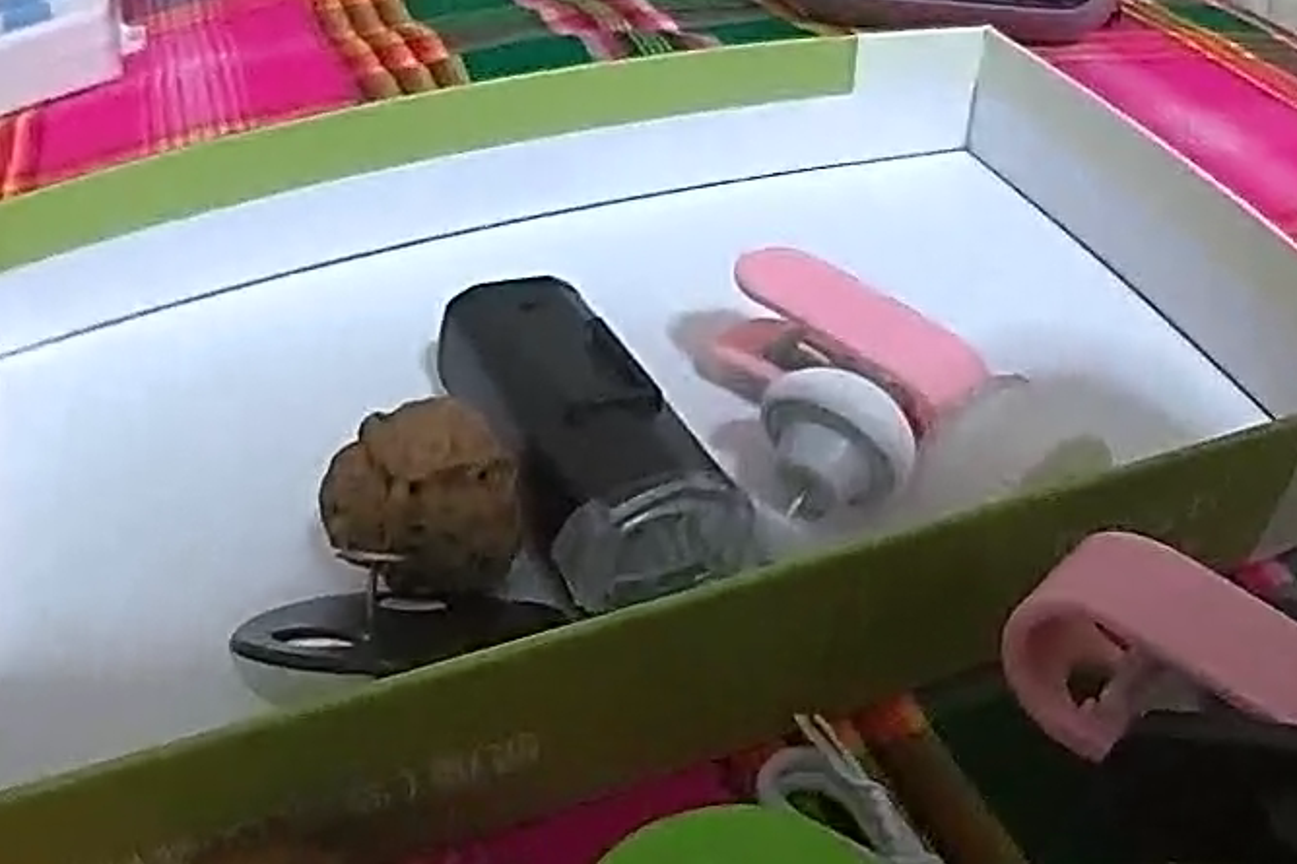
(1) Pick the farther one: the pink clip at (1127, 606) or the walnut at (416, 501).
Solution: the walnut
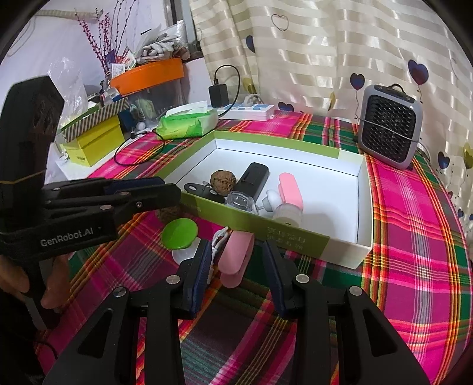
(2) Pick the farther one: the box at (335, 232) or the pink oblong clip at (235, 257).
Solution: the box
